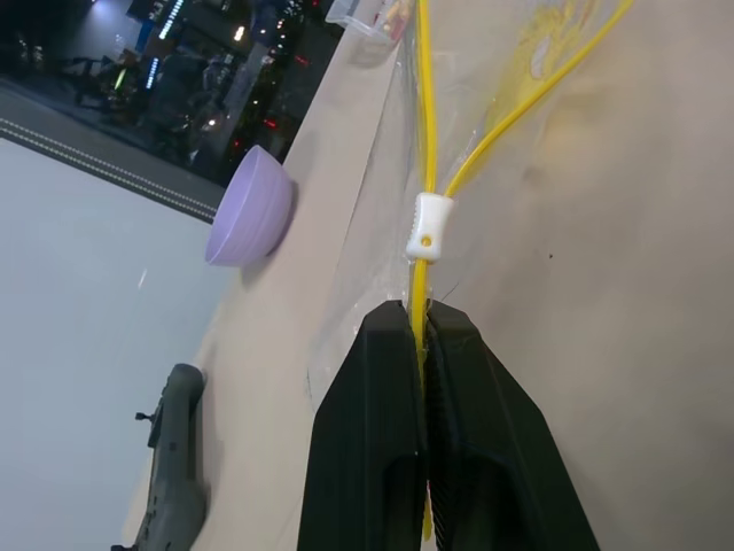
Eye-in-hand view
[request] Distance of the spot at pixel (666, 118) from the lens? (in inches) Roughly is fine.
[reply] Its depth is about 6 inches.
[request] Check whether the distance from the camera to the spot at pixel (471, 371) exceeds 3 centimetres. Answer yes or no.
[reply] Yes
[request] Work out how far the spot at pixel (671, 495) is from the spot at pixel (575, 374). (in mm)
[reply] My estimate is 37 millimetres.
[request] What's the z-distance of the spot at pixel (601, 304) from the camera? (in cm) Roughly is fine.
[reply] 13 centimetres, roughly.
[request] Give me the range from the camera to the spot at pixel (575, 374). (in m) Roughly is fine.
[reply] It's roughly 0.13 metres from the lens.
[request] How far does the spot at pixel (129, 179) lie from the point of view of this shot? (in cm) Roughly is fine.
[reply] It's about 78 centimetres away.
